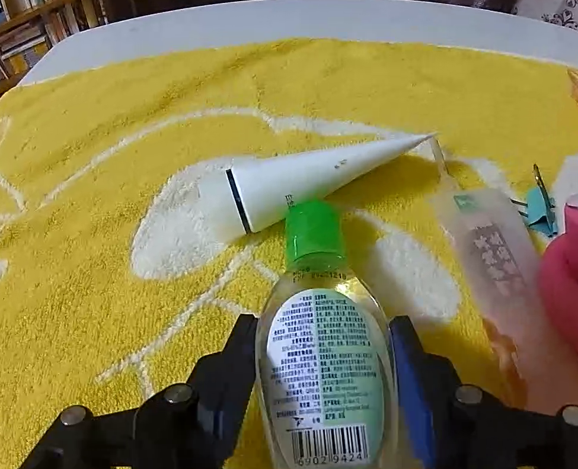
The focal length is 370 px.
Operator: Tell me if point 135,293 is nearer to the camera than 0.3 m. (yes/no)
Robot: yes
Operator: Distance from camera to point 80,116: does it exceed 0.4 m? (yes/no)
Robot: no
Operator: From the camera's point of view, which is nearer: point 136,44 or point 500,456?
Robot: point 500,456
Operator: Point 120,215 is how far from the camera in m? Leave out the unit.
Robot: 0.164
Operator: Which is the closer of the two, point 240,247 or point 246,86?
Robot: point 240,247
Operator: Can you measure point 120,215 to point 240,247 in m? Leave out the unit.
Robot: 0.066
